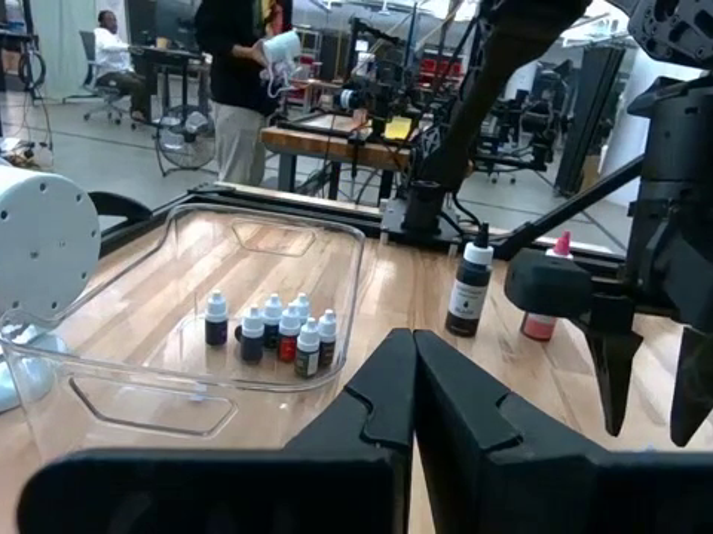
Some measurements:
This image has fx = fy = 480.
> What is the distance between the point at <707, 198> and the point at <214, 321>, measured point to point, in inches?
~14.8 inches
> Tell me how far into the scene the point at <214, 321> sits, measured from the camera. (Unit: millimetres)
~435 millimetres
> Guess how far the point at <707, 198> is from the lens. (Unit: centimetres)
~24.2 centimetres
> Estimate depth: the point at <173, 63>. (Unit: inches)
~148.9 inches
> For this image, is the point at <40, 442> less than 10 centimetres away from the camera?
no
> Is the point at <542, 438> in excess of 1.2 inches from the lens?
yes
